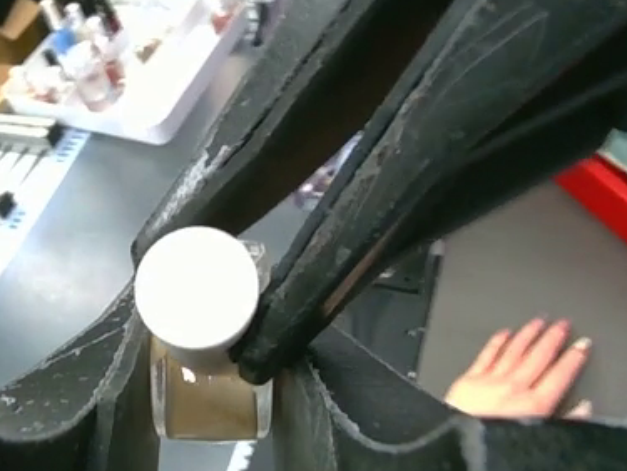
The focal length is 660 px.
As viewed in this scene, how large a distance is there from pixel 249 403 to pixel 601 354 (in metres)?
0.525

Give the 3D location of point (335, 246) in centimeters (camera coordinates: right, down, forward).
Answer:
(0.2, 0.1, 7.9)

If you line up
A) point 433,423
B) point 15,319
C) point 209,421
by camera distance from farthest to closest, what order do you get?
point 15,319, point 209,421, point 433,423

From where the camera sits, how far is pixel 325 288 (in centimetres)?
8.3

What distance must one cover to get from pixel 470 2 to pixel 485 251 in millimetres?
595

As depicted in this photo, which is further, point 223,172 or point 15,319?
point 15,319

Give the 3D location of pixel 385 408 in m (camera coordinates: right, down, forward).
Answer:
(0.008, 0.020, 0.081)

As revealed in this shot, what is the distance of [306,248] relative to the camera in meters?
0.085

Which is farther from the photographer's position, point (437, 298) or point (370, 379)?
point (437, 298)

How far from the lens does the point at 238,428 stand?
119mm

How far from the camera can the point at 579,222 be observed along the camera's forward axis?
0.651 m

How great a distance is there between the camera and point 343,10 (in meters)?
0.077

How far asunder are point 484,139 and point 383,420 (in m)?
0.033

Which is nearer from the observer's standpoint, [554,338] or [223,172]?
[223,172]

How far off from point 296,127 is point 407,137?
1.9cm

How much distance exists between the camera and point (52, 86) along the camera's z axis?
0.822m

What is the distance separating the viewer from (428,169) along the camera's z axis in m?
0.075

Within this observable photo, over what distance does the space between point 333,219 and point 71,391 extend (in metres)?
0.039

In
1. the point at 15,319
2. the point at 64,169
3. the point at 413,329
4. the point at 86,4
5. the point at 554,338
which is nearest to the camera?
the point at 554,338

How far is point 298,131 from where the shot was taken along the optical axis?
89 millimetres

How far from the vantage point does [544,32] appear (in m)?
0.068

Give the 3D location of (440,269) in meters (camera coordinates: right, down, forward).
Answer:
(0.119, 0.032, 0.644)
